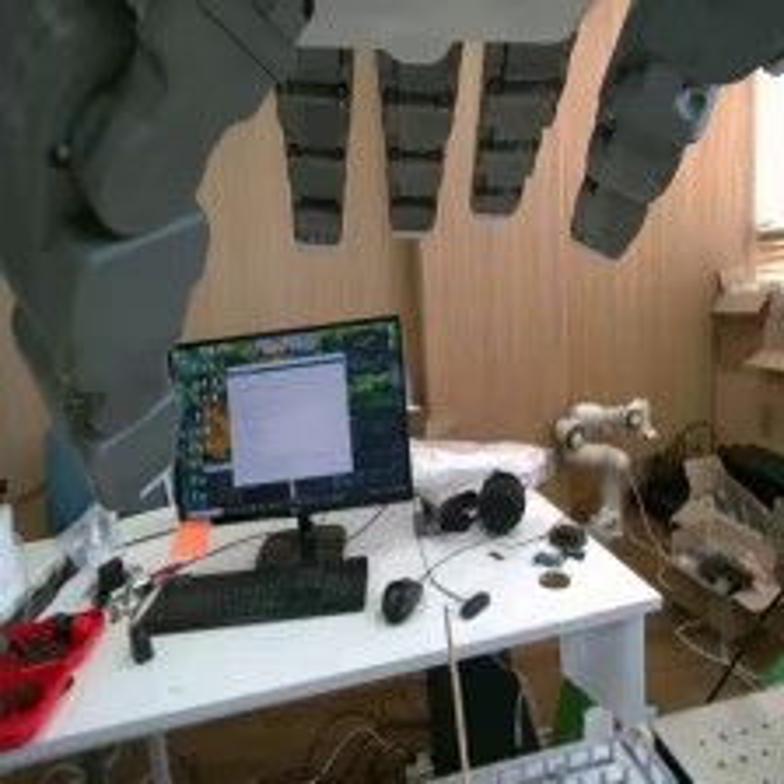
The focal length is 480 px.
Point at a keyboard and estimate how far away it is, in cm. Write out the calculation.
Position in the image: (274, 593)
Edges: (153, 606), (366, 583)
Span in pixels = √((366 − 153)² + (606 − 583)²) = 214 px
Real span ≈ 42.8 cm
Distance = focal length × real span ÷ span in pixels = 480 × 42.8 ÷ 214 = 96.0 cm
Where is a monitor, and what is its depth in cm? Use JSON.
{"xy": [295, 421], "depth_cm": 110.1}
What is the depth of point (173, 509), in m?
1.431
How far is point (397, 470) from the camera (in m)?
1.099
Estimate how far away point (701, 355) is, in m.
3.071
